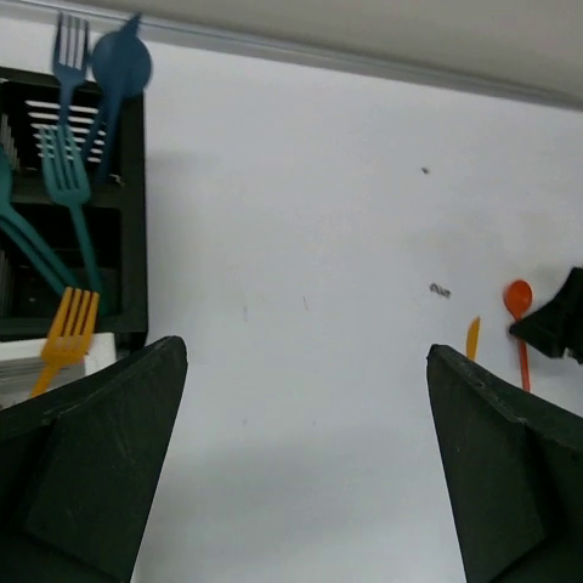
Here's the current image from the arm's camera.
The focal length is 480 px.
**Question:** The fork @ [71, 45] sits on which side of the fingers, left or right?
**Answer:** left

**Question:** How far is the fork @ [71, 45] in front of your fingers, counting only the gripper's forward direction?
**Answer:** 24.5 cm

